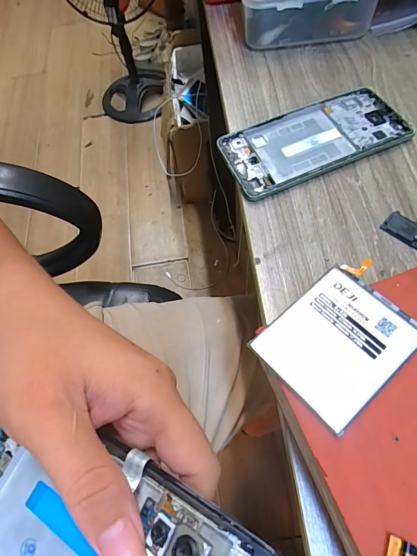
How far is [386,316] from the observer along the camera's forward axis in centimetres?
18.6

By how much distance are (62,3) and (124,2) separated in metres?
0.998

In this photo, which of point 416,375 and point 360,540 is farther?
point 416,375

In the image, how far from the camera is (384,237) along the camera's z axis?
258 millimetres

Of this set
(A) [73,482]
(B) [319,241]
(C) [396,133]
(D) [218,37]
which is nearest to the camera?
(A) [73,482]

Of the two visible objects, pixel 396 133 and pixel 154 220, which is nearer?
pixel 396 133

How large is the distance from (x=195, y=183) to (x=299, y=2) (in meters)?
0.805

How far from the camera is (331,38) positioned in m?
0.358

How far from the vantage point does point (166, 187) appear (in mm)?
1240

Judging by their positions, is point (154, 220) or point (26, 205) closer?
point (26, 205)

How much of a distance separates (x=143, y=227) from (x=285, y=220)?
100.0 centimetres

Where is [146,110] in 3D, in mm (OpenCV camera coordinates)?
(-260, -703, 1456)

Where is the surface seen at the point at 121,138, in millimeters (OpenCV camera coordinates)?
(-349, -562, 1392)

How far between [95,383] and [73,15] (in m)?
2.229

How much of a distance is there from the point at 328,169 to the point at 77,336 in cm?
23.7

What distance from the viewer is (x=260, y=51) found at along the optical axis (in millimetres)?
368

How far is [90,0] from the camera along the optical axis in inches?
43.57

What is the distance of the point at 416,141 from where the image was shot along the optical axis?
0.294 m

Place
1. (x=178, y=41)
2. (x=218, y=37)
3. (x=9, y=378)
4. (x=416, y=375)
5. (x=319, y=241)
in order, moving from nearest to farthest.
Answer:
(x=9, y=378)
(x=416, y=375)
(x=319, y=241)
(x=218, y=37)
(x=178, y=41)

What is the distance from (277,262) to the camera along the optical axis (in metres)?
0.258

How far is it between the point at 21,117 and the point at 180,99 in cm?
98.6

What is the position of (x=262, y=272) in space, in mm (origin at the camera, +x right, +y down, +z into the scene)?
(40, -4, 256)

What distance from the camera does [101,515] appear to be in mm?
129
